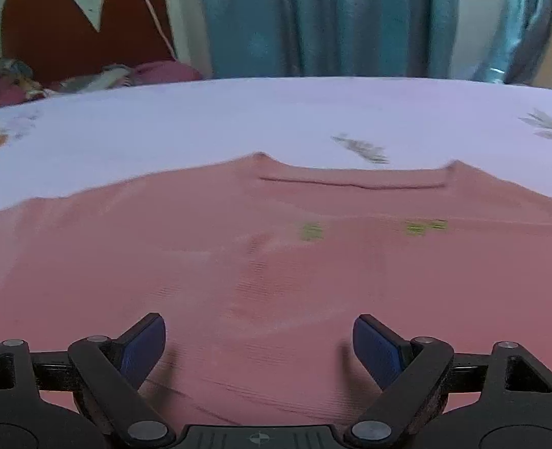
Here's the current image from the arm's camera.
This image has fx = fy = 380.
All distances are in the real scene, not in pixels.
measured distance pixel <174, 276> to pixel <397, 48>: 1150 mm
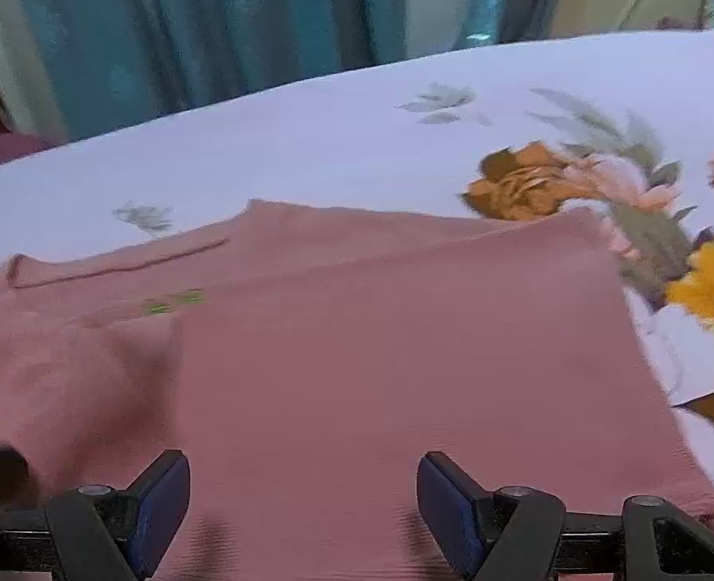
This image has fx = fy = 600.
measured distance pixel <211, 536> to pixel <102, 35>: 1272 mm
